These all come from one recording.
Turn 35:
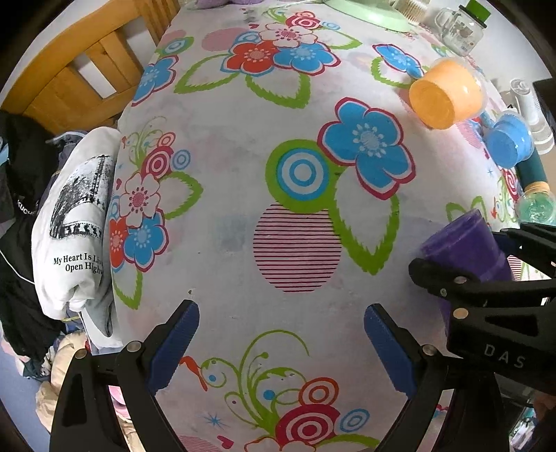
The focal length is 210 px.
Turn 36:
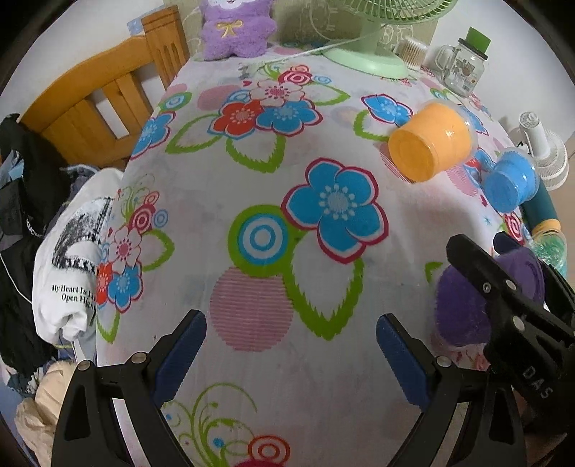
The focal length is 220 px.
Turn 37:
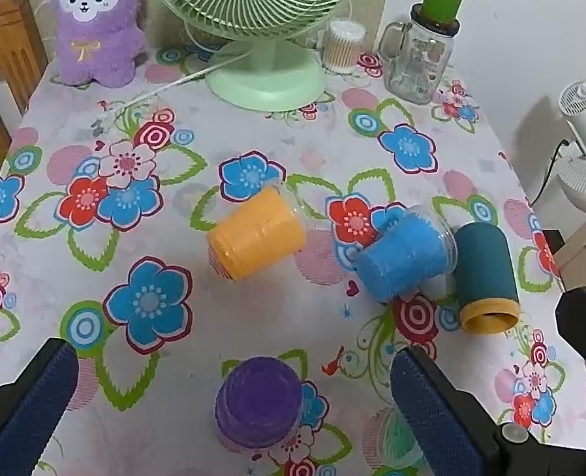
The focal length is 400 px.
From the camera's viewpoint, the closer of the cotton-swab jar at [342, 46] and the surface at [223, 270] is the surface at [223, 270].
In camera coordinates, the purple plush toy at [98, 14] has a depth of 42.4 cm.
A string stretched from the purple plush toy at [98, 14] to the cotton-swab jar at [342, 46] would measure 35.4 cm.
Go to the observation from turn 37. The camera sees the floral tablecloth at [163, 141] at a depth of 46.6 cm.
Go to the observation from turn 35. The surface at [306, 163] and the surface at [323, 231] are 5.1 cm apart.
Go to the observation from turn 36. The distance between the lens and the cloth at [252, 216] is 16.8 cm.
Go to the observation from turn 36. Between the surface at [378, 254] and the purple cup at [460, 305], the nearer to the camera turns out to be the purple cup at [460, 305].
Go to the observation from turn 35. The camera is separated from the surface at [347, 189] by 14.4 cm.
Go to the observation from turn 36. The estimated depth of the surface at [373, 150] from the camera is 19.7 cm.
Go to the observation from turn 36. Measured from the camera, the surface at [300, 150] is 19.3 cm away.
